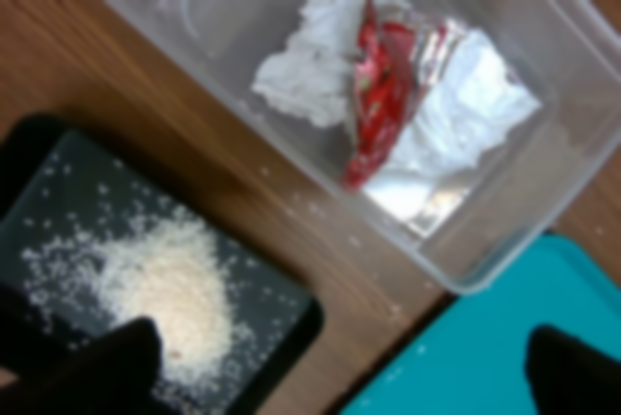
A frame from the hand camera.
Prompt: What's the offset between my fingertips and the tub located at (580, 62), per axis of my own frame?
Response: 16.5 cm to the right, then 4.4 cm up, then 21.2 cm forward

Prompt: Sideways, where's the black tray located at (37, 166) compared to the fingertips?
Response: 24.8 cm to the left

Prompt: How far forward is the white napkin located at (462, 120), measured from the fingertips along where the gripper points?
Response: approximately 23.7 cm

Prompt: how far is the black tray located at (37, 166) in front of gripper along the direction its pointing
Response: approximately 21.6 cm

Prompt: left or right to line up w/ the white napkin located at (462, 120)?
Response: right

